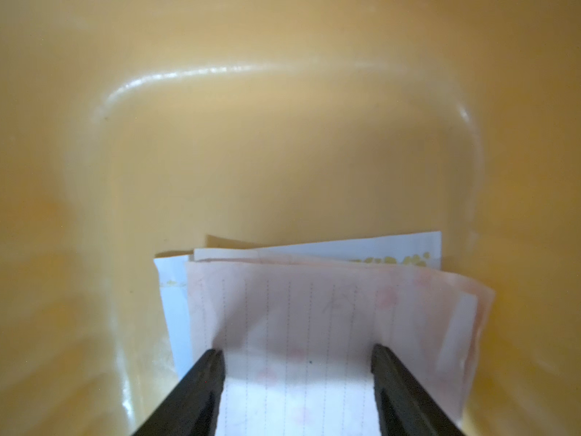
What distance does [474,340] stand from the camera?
0.291ft

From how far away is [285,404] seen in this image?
0.323 feet

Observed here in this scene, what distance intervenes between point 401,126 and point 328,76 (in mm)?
31

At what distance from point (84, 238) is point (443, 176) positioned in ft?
0.439

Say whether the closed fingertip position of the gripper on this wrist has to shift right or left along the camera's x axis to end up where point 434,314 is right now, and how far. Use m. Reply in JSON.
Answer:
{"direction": "right", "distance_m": 0.050}

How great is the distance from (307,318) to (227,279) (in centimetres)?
3.3

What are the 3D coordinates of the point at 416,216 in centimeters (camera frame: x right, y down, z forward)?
(4.8, -0.1, 9.1)

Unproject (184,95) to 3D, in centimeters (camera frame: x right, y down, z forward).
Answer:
(-3.7, -3.9, 8.6)

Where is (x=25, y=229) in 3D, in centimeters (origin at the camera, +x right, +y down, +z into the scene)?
(-8.3, 0.3, 7.9)

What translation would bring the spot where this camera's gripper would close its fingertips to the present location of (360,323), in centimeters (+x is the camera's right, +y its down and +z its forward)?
(2.2, -1.5, -0.4)

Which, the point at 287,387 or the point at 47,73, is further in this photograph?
the point at 287,387

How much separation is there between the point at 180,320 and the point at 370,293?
74mm

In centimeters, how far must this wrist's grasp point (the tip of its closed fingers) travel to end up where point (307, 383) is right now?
0.9

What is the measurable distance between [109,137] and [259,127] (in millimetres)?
52

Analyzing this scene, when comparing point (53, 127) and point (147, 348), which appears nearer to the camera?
point (53, 127)

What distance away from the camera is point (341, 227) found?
9.2 cm

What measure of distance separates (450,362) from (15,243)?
6.04 inches

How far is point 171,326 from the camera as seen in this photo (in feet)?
0.320

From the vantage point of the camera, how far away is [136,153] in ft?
0.295

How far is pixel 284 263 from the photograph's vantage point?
92 mm

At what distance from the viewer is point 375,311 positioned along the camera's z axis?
3.55 inches

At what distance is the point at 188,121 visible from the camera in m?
0.088

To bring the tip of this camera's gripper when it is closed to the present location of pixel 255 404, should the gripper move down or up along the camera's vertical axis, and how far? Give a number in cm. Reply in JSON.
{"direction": "down", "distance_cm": 1.9}

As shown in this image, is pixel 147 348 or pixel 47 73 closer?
pixel 47 73

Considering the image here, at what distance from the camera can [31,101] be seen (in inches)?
2.90
